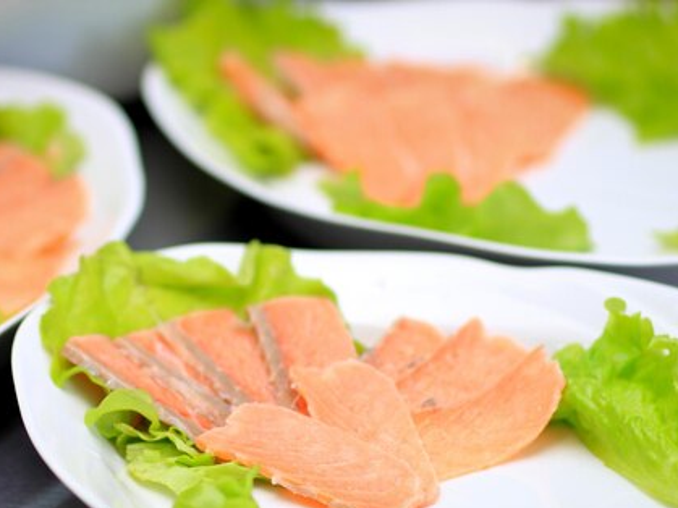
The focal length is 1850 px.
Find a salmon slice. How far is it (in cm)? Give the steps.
Position in the image: (319, 463)
Endpoints: (212, 429), (418, 505)
Apparent span = sqrt((418 - 212)^2 + (505 - 429)^2) = 220 px
Physical span ≈ 6.8 cm
Depth = focal length * physical span / apparent span = 1850 * 6.8 / 220 = 57.2 cm
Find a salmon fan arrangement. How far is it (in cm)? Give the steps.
Position in the image: (335, 398)
Endpoints: (63, 355), (544, 427)
Apparent span = sqrt((544 - 63)^2 + (427 - 355)^2) = 486 px
Physical span ≈ 15.9 cm
Depth = focal length * physical span / apparent span = 1850 * 15.9 / 486 = 60.5 cm
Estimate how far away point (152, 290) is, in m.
0.65
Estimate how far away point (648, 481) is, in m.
0.58
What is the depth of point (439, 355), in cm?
62.8
